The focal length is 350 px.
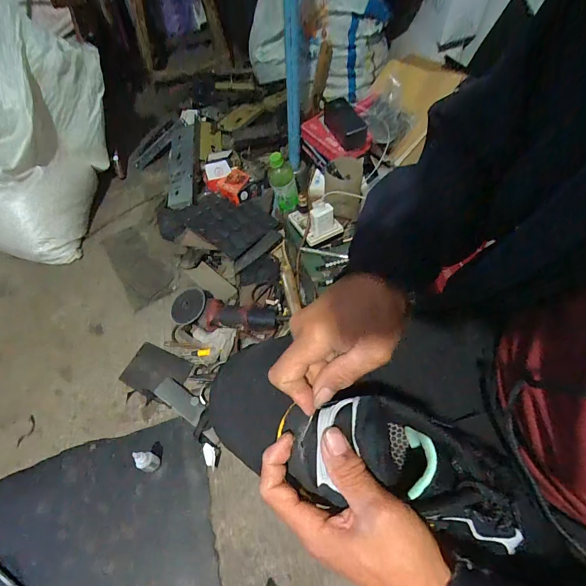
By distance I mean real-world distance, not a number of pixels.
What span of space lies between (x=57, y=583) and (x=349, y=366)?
66.9cm

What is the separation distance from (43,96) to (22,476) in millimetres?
831

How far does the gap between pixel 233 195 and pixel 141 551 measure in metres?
0.825

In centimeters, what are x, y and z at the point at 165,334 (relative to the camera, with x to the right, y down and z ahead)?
(-31.2, 10.2, 83.5)

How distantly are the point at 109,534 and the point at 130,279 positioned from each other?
1.925ft

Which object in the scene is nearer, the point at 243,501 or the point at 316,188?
the point at 243,501

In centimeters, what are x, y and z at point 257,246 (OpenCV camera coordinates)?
(-9.2, -11.3, 90.0)

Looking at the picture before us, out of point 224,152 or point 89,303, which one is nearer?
point 89,303

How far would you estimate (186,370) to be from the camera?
790 mm

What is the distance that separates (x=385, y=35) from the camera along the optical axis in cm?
78.3

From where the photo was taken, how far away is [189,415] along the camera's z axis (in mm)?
722

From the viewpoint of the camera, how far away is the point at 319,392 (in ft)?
0.902

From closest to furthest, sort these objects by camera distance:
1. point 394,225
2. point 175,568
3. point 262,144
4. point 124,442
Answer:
point 394,225
point 175,568
point 124,442
point 262,144

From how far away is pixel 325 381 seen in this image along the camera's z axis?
0.896 ft

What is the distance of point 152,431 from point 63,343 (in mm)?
327

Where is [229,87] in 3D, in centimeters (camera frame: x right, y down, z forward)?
(-18.6, -58.1, 104.6)

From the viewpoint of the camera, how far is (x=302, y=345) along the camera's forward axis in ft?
0.846

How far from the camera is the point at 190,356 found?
80.8cm

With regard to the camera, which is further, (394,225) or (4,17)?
(4,17)

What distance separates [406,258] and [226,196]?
692 mm

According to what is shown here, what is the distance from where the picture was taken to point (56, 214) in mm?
915

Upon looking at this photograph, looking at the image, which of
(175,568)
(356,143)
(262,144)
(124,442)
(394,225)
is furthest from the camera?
(262,144)

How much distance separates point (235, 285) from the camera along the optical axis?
2.954 feet
